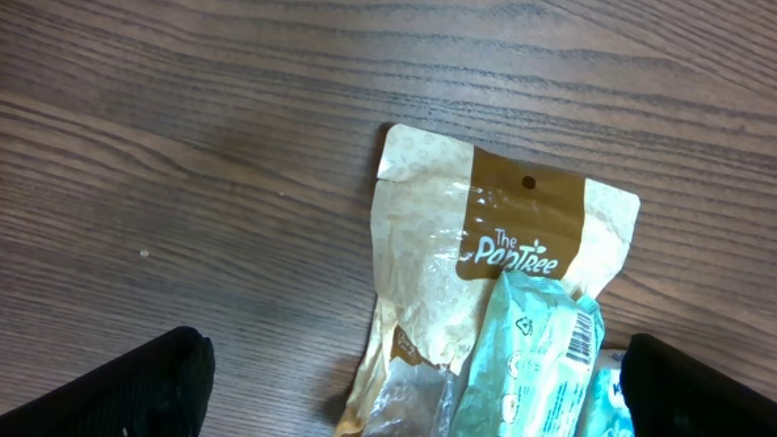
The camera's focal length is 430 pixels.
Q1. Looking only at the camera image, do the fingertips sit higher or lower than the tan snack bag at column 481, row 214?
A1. lower

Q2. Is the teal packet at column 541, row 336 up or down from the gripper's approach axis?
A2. down

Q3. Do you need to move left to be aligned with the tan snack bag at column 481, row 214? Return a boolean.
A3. false

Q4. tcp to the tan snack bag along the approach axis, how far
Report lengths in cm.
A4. 10.7 cm

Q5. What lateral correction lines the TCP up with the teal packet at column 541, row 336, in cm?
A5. right 6.1 cm

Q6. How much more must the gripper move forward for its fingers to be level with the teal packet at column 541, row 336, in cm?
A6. 8.2 cm

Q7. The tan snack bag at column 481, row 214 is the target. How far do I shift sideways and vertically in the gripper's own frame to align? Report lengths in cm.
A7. right 3.2 cm and down 2.1 cm

